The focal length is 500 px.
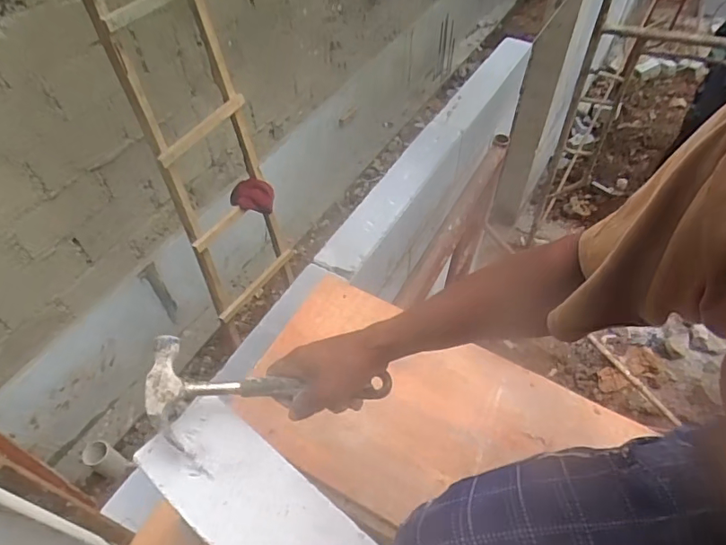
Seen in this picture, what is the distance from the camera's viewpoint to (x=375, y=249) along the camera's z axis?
1261 mm

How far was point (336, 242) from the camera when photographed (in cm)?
118.7

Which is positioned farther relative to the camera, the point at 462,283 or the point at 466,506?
the point at 462,283

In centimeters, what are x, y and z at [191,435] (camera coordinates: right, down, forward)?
(-18.4, 17.5, 54.9)

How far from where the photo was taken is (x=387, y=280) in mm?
1289

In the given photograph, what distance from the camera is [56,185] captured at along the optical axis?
2.409 m

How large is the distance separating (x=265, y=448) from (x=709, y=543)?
1.294ft

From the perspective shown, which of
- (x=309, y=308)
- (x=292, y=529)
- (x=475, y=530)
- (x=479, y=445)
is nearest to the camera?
(x=475, y=530)

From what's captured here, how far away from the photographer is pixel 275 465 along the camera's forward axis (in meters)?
0.525

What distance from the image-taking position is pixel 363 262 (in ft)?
4.099

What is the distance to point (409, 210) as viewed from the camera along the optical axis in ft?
4.285

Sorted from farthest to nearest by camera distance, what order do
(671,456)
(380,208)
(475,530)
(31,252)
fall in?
(31,252) → (380,208) → (671,456) → (475,530)

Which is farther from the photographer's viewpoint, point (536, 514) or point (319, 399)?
point (319, 399)

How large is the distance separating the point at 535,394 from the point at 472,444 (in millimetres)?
139

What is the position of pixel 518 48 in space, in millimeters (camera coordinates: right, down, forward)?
(539, -780, 1690)

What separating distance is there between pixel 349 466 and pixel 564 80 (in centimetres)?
229.6

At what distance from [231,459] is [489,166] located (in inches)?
38.58

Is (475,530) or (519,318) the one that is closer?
(475,530)

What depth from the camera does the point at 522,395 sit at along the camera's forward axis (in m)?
0.793

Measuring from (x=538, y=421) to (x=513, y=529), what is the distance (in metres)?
0.454

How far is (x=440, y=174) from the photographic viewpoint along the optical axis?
1446 mm

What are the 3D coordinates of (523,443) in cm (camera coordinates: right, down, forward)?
(23.8, 25.3, 74.0)

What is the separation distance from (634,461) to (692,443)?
64 millimetres
